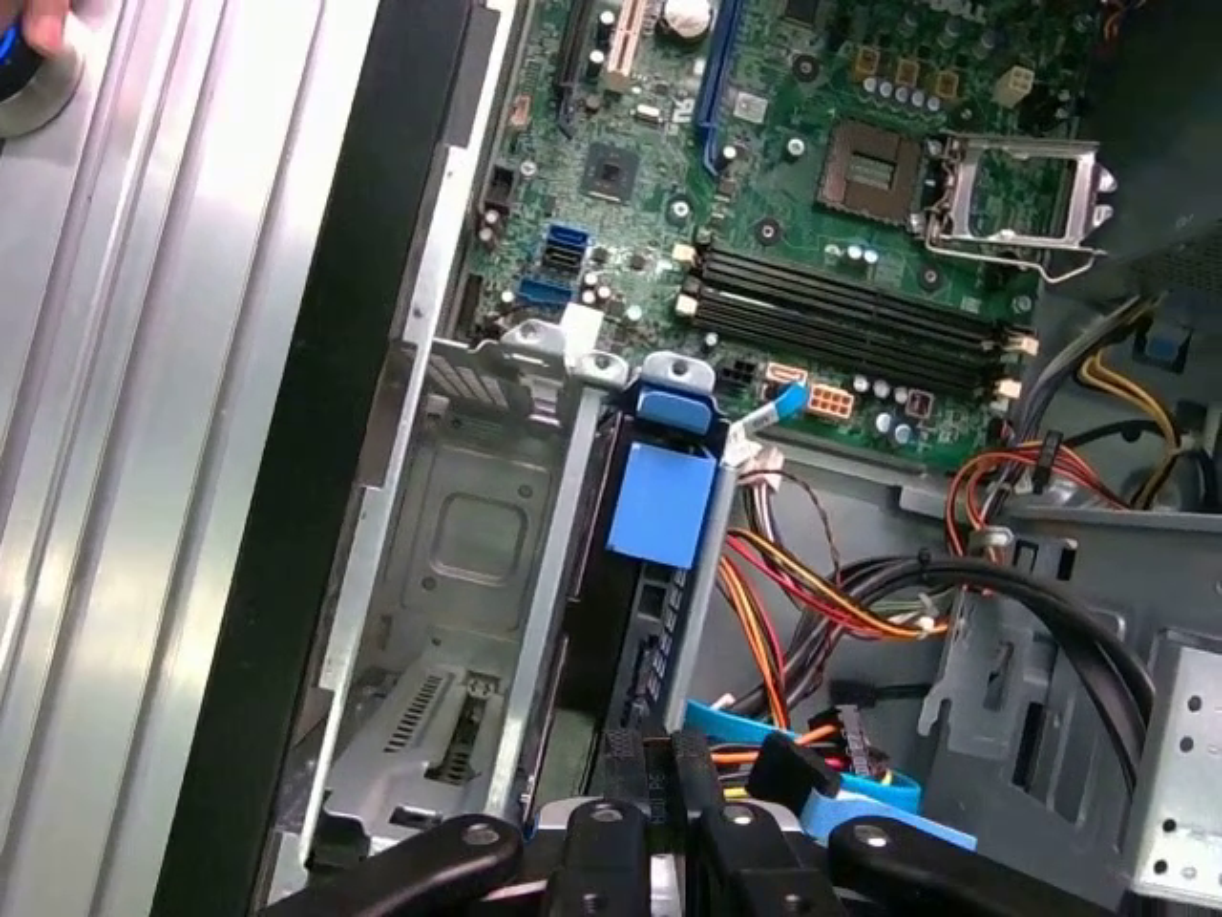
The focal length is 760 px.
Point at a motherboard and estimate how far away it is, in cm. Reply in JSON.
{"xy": [722, 176], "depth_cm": 33.1}
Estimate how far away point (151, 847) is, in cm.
32.2
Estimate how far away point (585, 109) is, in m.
0.326
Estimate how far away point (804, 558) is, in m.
0.340
